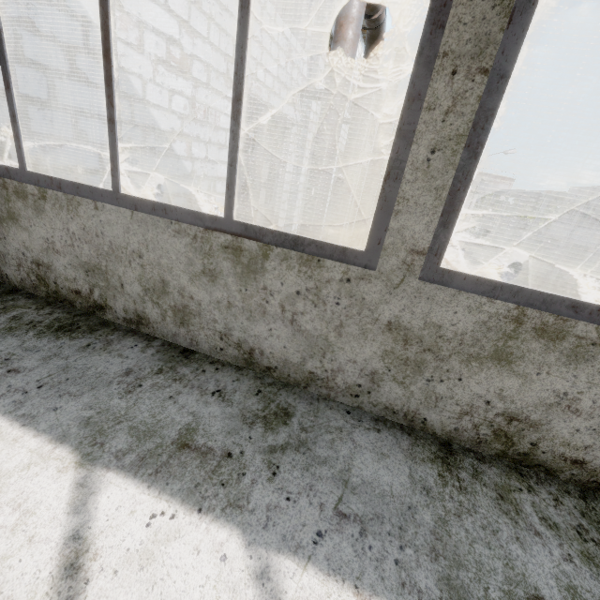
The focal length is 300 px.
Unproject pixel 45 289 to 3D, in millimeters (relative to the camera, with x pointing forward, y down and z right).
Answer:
(2162, -78, -1834)

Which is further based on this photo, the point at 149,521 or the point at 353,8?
the point at 353,8

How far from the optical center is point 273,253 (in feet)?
5.04

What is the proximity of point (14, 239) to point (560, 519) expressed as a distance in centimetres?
347

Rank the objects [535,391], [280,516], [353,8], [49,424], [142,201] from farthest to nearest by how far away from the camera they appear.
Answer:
[353,8], [142,201], [535,391], [49,424], [280,516]

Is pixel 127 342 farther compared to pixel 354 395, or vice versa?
pixel 127 342

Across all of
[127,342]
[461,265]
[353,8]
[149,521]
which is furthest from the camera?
[461,265]

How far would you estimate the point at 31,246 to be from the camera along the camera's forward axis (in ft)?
6.75

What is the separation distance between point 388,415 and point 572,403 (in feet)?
2.66

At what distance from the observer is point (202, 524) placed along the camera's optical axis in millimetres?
1034

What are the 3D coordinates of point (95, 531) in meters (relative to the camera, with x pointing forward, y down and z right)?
(0.97, 0.74, -0.66)

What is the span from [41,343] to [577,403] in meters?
2.76

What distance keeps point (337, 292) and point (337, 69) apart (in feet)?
23.8

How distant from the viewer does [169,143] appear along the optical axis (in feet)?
13.0

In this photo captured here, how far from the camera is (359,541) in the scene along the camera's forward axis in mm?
1071

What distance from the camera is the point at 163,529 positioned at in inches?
39.4

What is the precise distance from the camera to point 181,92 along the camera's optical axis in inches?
154

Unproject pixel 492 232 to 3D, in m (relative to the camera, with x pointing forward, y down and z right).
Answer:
(45.56, -10.32, 29.26)

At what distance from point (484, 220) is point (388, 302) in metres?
60.5

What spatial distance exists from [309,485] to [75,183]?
2053mm

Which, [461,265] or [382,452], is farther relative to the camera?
[461,265]

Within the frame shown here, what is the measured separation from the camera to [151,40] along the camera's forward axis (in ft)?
10.8

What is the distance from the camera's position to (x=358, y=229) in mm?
20766
